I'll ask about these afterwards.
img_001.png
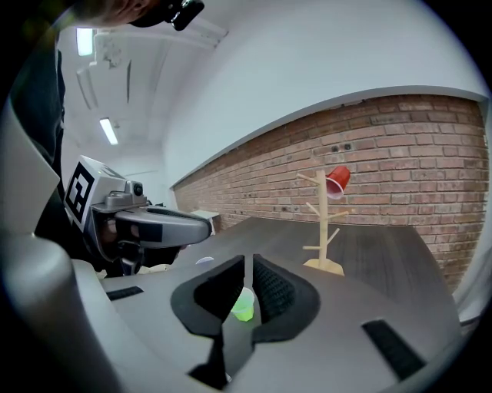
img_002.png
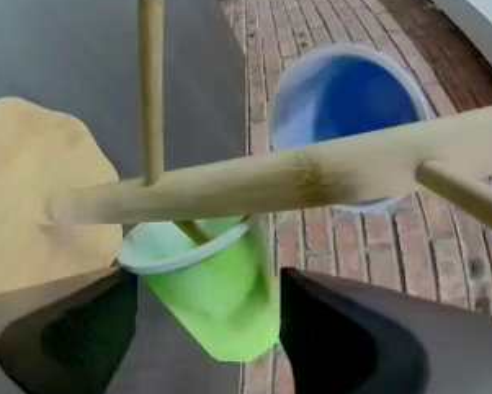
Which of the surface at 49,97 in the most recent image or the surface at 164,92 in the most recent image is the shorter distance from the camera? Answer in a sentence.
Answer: The surface at 49,97 in the most recent image is in front.
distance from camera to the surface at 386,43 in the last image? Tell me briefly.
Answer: Approximately 0.625m.
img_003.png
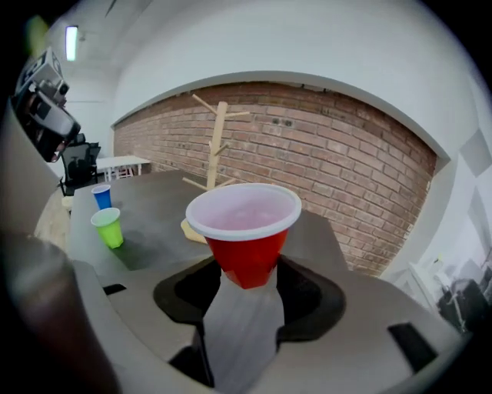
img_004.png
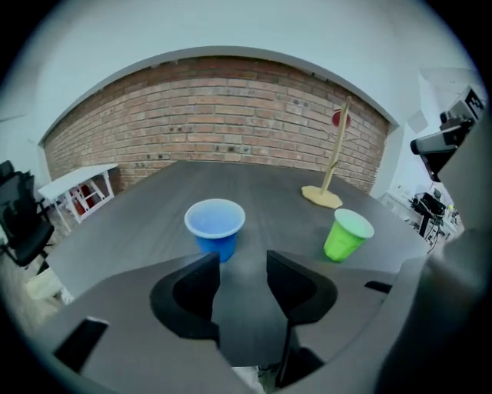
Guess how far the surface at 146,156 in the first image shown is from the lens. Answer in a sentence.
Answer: The camera is 3.032m from the surface at 146,156 in the first image shown.
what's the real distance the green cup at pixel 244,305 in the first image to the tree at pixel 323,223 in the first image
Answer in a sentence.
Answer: I'd say 0.288m.
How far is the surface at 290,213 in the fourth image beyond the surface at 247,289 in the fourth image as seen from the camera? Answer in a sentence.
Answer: The gap is 0.164m.
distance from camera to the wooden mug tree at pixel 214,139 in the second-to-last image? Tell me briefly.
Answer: 0.256m, roughly.
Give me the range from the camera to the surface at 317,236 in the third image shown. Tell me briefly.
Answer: Roughly 0.427m.
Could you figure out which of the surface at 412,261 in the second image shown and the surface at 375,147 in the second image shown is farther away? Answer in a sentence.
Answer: I'd go with the surface at 412,261 in the second image shown.
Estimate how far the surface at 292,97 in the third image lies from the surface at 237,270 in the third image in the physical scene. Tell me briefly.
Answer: Around 0.788m.
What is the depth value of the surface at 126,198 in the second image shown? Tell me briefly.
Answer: Estimated at 0.106m.
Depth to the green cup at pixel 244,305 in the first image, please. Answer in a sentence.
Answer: The depth is 0.216m.
